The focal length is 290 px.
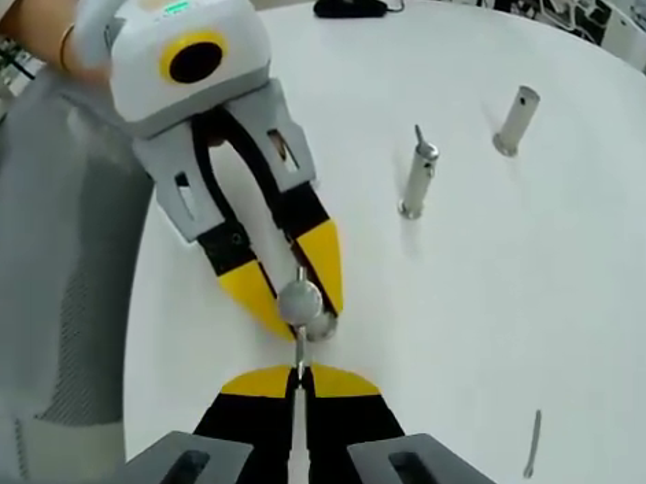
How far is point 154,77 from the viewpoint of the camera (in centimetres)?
7.6

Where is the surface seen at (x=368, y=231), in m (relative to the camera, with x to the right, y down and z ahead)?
(0.031, -0.007, 0.198)

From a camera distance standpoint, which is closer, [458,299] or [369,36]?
[458,299]

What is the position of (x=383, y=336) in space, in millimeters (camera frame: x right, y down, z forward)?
(38, 58, 169)

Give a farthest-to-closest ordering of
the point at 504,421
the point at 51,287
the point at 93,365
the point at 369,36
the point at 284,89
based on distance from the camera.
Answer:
the point at 369,36
the point at 284,89
the point at 93,365
the point at 51,287
the point at 504,421

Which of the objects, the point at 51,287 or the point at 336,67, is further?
the point at 336,67

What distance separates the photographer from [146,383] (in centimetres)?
16.5

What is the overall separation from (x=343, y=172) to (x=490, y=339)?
16.1 cm

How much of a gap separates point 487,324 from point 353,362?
92mm

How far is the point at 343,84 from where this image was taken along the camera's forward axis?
0.264 metres

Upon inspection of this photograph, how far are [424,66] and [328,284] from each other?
27.6 cm

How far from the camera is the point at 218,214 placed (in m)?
0.128

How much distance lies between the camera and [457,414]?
0.144 metres

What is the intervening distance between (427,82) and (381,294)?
0.224 meters

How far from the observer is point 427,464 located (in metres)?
0.046

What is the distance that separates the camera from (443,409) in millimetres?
146

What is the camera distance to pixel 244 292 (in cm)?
12.9
